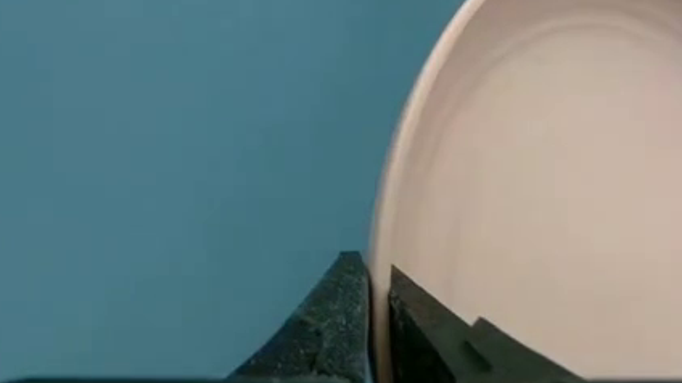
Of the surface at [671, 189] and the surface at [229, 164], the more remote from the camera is the surface at [229, 164].
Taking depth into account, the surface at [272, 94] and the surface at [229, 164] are 6.2 cm apart.
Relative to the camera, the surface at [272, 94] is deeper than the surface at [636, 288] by 17.6 cm.
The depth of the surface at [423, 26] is 38.3 cm.
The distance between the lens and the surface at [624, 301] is 15.4 cm.
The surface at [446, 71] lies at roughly 12.6 cm from the camera.
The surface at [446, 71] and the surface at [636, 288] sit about 8.9 cm from each other.
